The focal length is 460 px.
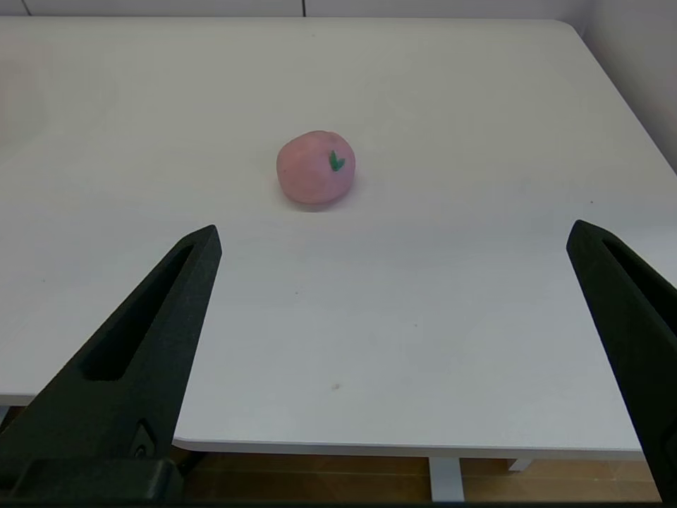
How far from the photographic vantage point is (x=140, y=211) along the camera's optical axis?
1.123ft

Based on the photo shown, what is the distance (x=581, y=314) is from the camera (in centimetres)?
31.3

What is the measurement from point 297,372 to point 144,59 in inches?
17.47

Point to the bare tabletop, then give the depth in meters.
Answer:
(392,339), 0.283 meters

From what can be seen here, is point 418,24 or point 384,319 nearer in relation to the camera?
point 384,319

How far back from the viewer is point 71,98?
0.451m

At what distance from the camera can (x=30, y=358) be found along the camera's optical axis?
250 mm

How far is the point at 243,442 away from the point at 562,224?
0.300 meters

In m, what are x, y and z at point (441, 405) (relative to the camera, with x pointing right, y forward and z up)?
(0.058, 0.256, -0.085)

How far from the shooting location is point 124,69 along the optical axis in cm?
50.1

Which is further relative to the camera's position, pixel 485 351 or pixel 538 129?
pixel 538 129

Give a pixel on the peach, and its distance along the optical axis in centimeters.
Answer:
(316, 168), 33.9 centimeters

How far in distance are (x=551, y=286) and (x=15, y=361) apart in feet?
1.164

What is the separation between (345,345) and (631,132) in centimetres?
41.8

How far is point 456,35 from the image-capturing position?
0.634 meters

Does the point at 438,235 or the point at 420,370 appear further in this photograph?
the point at 438,235

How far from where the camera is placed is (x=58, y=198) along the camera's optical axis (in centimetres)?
34.6

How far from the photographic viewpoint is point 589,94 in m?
0.543

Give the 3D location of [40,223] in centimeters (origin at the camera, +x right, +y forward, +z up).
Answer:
(-22.5, 32.5, 2.4)
